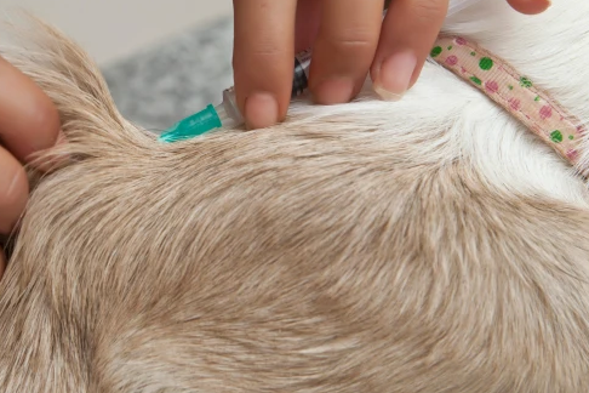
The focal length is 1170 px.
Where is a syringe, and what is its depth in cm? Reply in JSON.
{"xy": [230, 107], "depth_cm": 35.1}
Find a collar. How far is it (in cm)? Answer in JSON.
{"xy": [512, 94], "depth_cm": 32.8}
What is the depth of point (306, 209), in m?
0.312
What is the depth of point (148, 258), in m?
0.319
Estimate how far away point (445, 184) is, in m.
0.312
